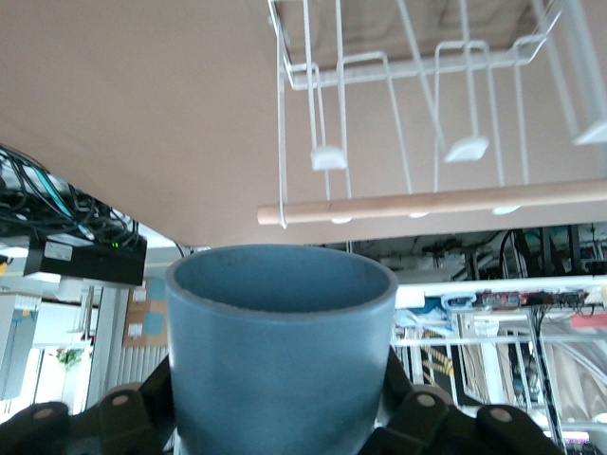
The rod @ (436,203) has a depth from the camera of 24.1 centimetres.
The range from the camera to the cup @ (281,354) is 8.9 centimetres.
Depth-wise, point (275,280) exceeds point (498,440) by 5.9 centimetres.
